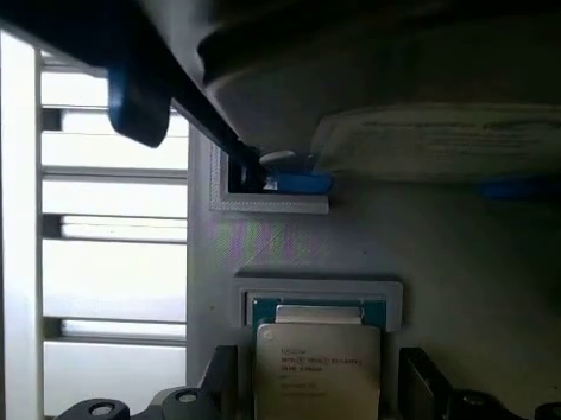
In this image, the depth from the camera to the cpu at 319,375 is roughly 15.0 cm.
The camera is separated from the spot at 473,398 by 10.4 cm.
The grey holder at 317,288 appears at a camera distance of 15.3 cm.
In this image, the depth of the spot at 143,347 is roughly 17.3 cm.
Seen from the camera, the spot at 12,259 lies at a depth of 17.4 cm.
